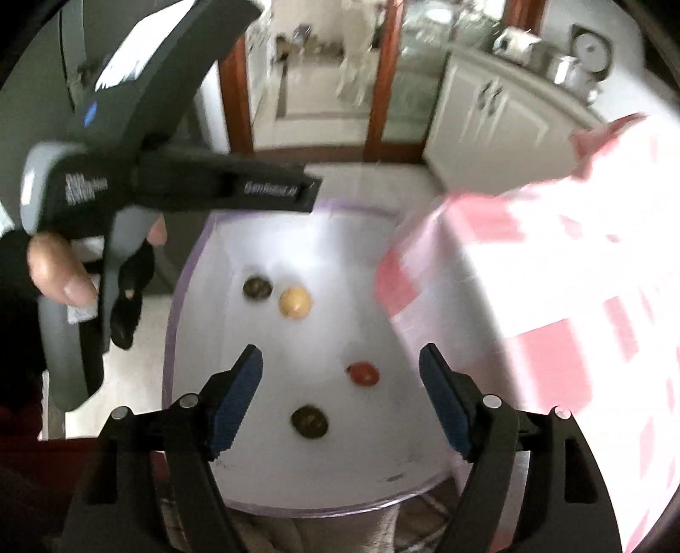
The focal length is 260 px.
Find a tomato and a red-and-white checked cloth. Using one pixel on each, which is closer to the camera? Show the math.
Tomato: pixel (362, 373), depth ≈ 30.4 cm
Red-and-white checked cloth: pixel (560, 260), depth ≈ 14.6 cm
Compare the depths: 14.6 < 30.4
Closer to the camera: red-and-white checked cloth
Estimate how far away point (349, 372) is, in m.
0.307
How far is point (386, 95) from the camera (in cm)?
112.9
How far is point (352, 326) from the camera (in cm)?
34.0
